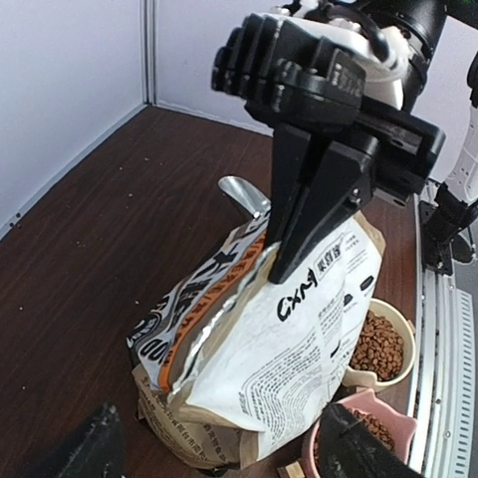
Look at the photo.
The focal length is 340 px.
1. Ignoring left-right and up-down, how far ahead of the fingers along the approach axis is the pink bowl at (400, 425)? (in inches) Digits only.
5.6
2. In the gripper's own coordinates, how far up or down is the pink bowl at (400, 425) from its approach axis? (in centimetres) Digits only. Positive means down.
23.0
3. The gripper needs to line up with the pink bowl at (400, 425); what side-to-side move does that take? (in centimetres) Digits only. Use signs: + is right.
21.1
